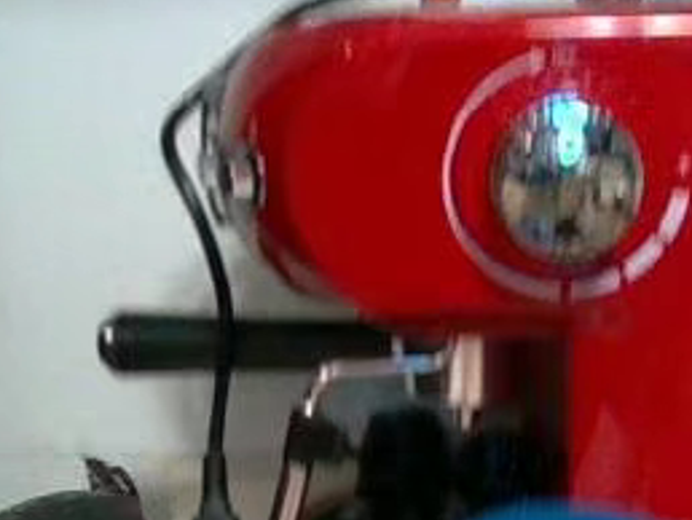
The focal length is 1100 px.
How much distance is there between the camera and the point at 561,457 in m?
0.359

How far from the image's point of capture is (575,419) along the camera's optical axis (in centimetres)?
34.9

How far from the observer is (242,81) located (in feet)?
1.221

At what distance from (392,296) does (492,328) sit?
0.111 feet

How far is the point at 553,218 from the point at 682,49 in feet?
0.197

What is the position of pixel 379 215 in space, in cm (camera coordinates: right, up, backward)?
(1.1, 1.3, -34.4)

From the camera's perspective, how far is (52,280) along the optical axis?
60.1 centimetres

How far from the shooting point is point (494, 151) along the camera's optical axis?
331mm

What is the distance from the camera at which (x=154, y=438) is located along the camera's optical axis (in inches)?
23.75

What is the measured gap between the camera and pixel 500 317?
34.5 centimetres

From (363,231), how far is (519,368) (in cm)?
8.3

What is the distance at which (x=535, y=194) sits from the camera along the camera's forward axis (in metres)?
0.330

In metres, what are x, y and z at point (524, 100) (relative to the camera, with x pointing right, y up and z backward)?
(0.053, 0.046, -0.328)

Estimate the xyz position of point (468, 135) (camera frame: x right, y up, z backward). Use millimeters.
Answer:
(37, 37, -333)

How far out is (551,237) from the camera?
332 mm
